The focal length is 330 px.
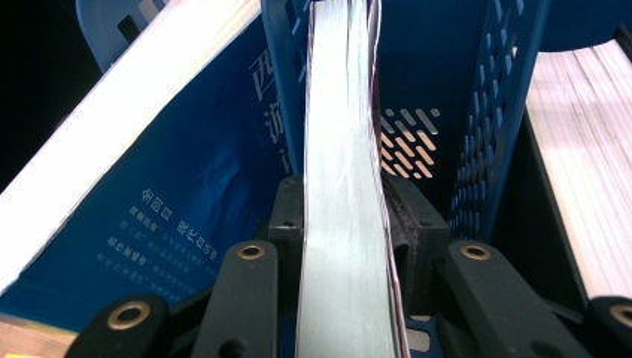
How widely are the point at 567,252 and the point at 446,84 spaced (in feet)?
0.488

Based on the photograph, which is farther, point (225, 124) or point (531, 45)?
point (225, 124)

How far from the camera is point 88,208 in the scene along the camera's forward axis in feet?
0.314

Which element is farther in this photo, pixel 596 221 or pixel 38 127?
pixel 38 127

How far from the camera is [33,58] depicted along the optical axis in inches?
50.72

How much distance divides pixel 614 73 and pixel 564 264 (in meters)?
0.086

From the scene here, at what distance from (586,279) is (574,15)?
0.141m

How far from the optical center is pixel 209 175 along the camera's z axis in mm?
146

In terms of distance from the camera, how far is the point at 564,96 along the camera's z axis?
4.86 inches

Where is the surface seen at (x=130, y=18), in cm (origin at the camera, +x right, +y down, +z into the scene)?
(-8.8, -7.7, 15.3)

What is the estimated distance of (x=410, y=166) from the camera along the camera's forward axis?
0.943ft

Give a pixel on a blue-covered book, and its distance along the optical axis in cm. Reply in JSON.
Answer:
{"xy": [187, 194], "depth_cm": 13.4}

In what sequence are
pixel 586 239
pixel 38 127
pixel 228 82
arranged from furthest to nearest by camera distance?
pixel 38 127 > pixel 228 82 > pixel 586 239

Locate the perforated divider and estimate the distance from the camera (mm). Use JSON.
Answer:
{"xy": [485, 112], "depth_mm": 158}

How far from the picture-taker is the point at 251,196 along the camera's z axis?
181 millimetres

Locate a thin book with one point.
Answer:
(343, 149)

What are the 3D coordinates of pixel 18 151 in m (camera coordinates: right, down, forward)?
(-1.275, -0.118, 1.383)

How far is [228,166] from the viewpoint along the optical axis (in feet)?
0.520

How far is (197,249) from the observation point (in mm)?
144

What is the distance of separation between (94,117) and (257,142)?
0.078 meters
